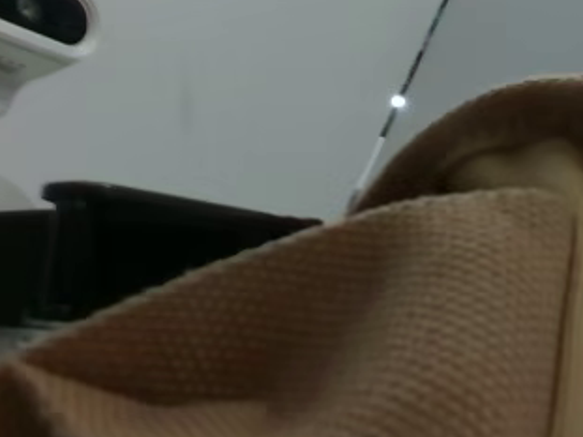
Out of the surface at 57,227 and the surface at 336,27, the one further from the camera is the surface at 336,27.
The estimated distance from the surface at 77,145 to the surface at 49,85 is 46 mm.
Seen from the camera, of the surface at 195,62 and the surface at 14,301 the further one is the surface at 195,62.
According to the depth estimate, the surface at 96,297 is 182 mm from the camera.
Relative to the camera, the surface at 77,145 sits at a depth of 814 mm.
